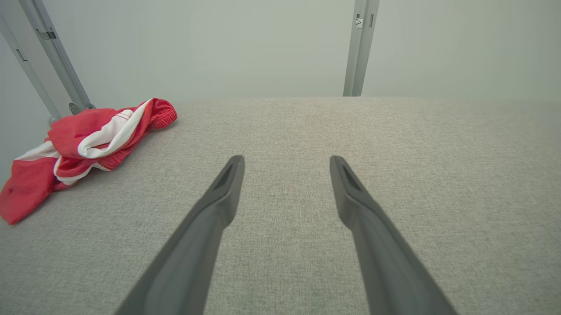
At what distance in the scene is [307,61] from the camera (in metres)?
0.679

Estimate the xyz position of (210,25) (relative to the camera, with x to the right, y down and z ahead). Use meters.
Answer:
(-0.201, -0.358, 0.597)

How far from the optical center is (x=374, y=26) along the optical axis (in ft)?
2.046

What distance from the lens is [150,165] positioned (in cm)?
25.5

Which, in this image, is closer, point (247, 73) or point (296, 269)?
point (296, 269)

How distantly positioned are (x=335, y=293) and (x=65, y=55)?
36.97 inches

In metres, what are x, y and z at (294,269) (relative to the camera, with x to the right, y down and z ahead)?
(0.009, 0.090, 0.162)

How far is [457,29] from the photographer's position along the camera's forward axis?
618 millimetres

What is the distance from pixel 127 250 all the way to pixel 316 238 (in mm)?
157

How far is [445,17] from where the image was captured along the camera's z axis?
60.2 centimetres

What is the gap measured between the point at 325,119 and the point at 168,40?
1.845ft

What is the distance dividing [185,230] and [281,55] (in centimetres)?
67.9

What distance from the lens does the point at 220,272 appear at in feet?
0.527

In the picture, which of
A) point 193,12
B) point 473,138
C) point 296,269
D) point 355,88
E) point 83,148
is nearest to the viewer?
point 296,269

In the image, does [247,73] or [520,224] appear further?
[247,73]

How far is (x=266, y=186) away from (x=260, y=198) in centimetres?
1.7

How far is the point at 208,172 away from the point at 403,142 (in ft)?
0.805

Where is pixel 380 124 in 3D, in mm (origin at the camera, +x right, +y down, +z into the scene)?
(146, -41, 317)

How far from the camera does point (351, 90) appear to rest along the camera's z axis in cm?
74.2

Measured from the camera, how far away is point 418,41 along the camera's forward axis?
0.645 metres

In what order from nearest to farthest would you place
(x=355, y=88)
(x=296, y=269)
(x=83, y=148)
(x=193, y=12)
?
(x=296, y=269), (x=83, y=148), (x=193, y=12), (x=355, y=88)

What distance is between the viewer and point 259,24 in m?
0.605

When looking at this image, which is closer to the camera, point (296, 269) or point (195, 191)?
point (296, 269)
